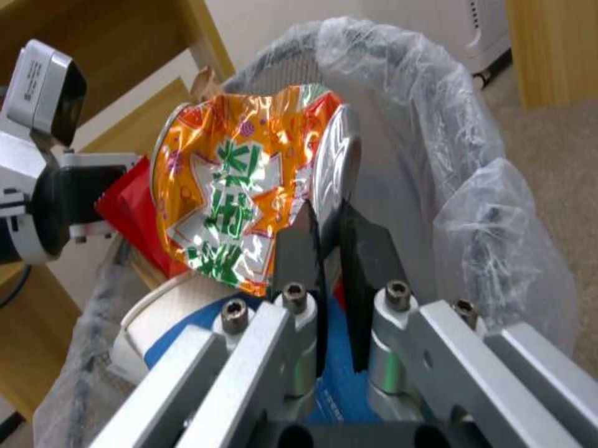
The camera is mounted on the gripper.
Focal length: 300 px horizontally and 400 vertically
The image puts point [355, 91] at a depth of 150 mm.
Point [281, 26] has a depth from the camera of 1346 mm.
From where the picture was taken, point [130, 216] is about 164 mm away.
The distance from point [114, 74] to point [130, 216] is 883 mm.
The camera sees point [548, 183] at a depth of 606 mm.
